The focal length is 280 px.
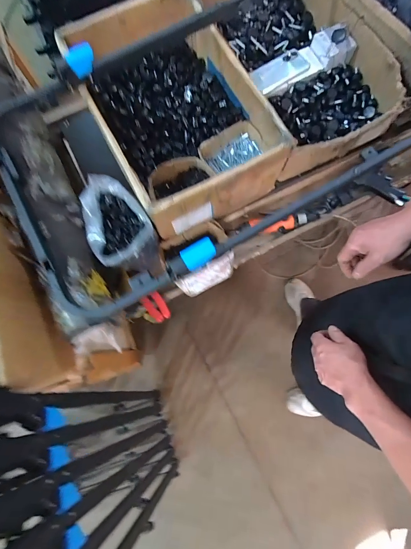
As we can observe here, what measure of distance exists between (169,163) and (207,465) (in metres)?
1.267

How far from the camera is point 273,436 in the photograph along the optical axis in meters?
1.260

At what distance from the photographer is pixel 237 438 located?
1273 mm

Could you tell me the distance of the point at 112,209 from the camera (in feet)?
1.961

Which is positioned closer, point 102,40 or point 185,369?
point 102,40

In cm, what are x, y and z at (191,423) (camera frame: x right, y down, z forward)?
(-6.4, 68.5, 127.2)

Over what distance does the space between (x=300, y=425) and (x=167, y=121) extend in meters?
1.310

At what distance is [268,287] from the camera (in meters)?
1.364

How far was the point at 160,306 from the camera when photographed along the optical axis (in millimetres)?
666

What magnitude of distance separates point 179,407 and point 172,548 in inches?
21.64

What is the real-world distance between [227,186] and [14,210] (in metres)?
0.423

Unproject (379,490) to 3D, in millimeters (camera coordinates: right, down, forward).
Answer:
(730, 905, 1163)

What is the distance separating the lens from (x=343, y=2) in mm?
687

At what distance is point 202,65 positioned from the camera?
0.789m

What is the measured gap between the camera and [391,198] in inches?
27.46

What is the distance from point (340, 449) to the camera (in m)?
1.201

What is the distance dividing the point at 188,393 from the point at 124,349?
375 millimetres

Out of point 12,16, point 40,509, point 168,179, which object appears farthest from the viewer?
point 12,16

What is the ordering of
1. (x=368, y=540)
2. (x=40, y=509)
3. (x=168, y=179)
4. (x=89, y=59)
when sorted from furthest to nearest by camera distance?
(x=368, y=540)
(x=168, y=179)
(x=89, y=59)
(x=40, y=509)

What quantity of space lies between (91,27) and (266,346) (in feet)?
4.180

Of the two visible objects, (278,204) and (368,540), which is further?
(368,540)

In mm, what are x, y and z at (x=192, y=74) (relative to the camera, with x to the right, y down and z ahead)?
(-37, -561, 775)

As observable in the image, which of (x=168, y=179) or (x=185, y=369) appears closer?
(x=168, y=179)
